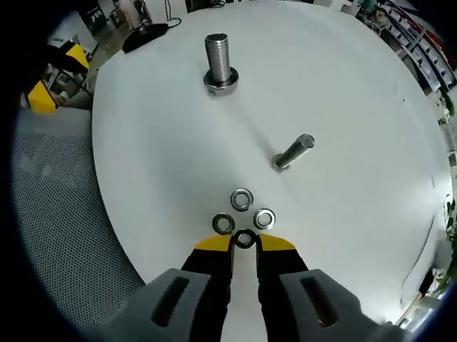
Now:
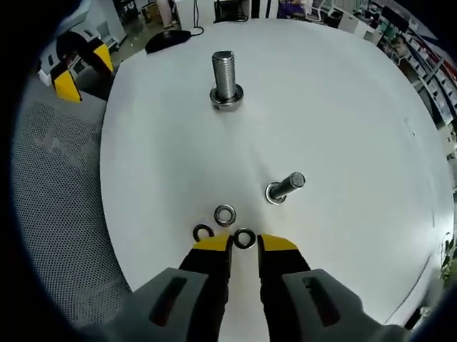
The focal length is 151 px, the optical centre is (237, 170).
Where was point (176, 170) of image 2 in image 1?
[181, 161]
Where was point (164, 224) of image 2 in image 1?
[178, 218]
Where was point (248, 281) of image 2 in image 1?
hidden
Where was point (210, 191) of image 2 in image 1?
[220, 176]
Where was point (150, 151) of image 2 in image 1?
[149, 147]
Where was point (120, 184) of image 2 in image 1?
[123, 188]
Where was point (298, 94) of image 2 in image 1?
[290, 71]
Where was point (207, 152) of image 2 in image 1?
[210, 137]
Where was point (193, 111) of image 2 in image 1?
[188, 99]
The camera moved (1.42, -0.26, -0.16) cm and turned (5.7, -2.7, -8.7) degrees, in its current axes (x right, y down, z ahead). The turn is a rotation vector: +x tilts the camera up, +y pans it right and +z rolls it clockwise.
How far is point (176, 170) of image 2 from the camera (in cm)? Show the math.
Same point in image 1: (181, 161)
Lens distortion: small
Corrected for the turn = (181, 161) rotated by (-5.7, 2.7, 8.7) degrees = (190, 168)
Shift in x = 190 - 176 = 14 px
Pixels from centre = 190 - 237 = -47 px
Depth = (focal length * move right - pixels from centre * move ahead) / shift = (151 * 1.42 - (-47) * (-0.16)) / 14 = (214.42 - 7.52) / 14 = 206.9 / 14 = 14.8 cm
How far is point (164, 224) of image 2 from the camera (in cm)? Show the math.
Same point in image 1: (178, 218)
Lens distortion: too large to triangulate
Estimated depth ≈ 12.7 cm
